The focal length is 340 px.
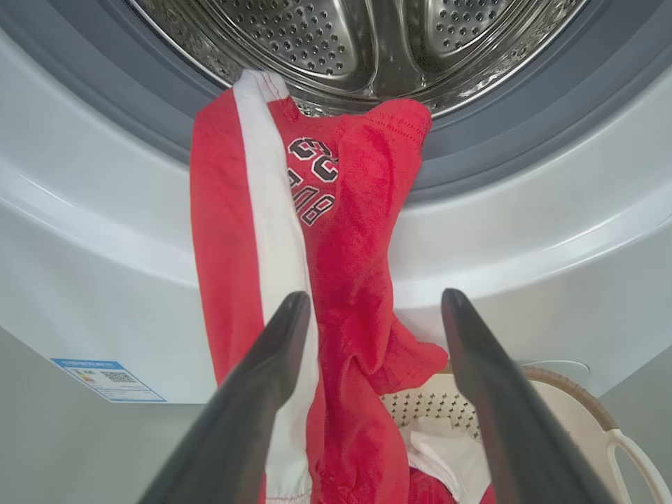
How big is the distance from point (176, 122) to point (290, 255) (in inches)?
3.78

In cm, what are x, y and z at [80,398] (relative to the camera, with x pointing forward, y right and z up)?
(46.9, -33.4, -19.3)

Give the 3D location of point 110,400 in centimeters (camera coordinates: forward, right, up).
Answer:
(43.1, -27.2, -18.0)

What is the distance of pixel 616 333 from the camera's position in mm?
268

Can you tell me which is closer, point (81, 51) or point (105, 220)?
point (81, 51)

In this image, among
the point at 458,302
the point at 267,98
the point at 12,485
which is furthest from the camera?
the point at 12,485

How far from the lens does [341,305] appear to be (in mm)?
222

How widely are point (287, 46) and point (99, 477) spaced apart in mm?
588

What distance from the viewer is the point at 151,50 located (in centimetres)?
21.6

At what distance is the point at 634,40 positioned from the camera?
0.137m

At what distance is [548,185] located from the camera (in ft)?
0.628

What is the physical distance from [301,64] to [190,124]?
37.0cm

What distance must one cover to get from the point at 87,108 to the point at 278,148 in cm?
9.6

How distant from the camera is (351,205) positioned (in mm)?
197

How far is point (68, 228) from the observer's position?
22.3 centimetres

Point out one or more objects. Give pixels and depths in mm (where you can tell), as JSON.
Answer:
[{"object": "steel drum", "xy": [375, 34], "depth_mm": 463}, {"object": "small blue label", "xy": [109, 381], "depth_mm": 382}, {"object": "grey rubber ring", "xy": [500, 134]}]

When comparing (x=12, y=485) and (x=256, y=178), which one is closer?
(x=256, y=178)

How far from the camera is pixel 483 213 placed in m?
0.209
